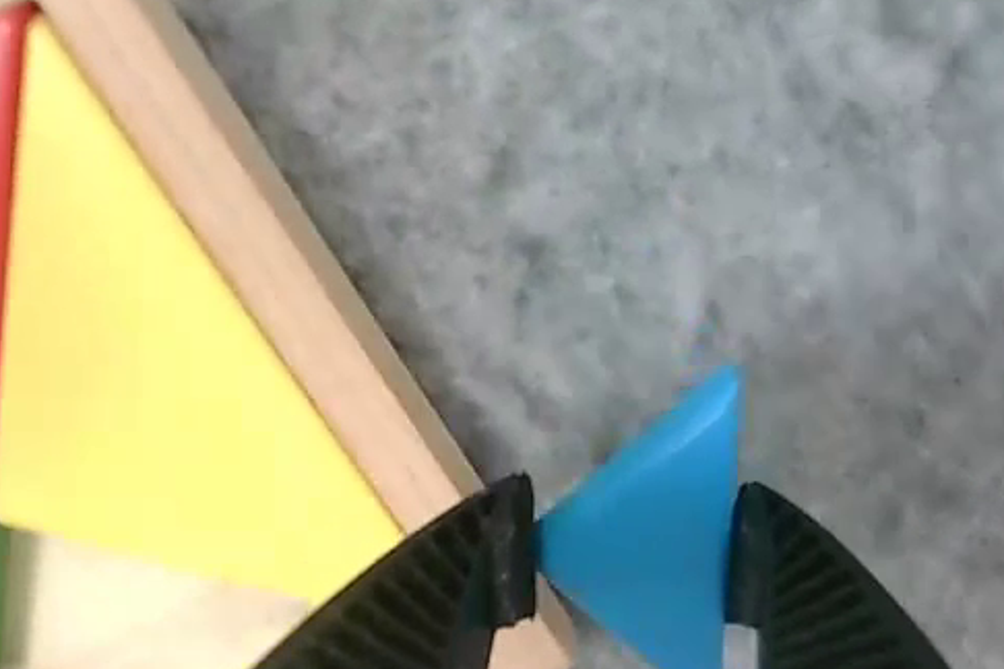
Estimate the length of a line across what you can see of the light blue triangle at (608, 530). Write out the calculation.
True span: about 2.4 cm
Edges: (540, 525), (729, 541)
Span in pixels = sqrt((729 - 540)^2 + (541 - 525)^2) = 190 px
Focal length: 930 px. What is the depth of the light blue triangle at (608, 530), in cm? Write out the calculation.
Distance = focal length * true span / span in pixels = 930 * 2.4 / 190 = 11.7 cm
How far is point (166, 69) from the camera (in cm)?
10.7
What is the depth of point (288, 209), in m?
0.117
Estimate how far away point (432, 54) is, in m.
0.114
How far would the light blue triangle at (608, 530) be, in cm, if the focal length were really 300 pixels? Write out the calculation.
Distance = focal length * true span / span in pixels = 300 * 2.4 / 190 = 3.8 cm
